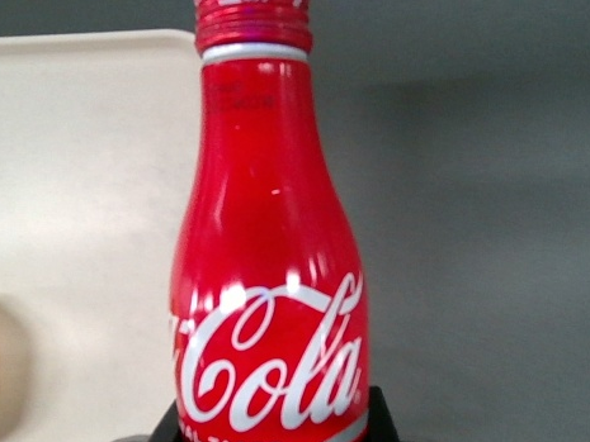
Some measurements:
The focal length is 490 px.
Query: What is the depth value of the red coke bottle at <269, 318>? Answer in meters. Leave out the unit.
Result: 0.100
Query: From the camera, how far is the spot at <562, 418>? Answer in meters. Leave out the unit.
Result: 0.248
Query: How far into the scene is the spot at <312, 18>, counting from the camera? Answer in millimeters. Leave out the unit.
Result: 233
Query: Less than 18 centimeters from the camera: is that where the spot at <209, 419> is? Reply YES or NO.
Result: YES
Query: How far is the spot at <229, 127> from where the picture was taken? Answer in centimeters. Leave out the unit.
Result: 10.7
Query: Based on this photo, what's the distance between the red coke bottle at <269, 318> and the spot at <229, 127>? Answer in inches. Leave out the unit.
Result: 1.6
